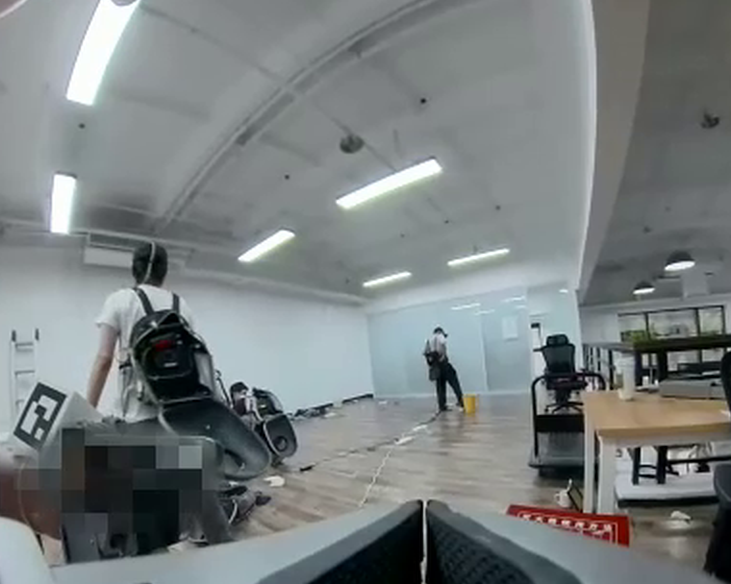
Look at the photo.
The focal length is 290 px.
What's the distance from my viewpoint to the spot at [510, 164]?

roughly 372.9cm

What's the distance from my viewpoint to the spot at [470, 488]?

roughly 170.0cm

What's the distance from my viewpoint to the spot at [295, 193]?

roughly 445.7cm

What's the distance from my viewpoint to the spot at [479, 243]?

roughly 601.0cm

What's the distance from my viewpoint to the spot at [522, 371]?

roughly 528.9cm

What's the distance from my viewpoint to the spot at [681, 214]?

roughly 342.3cm

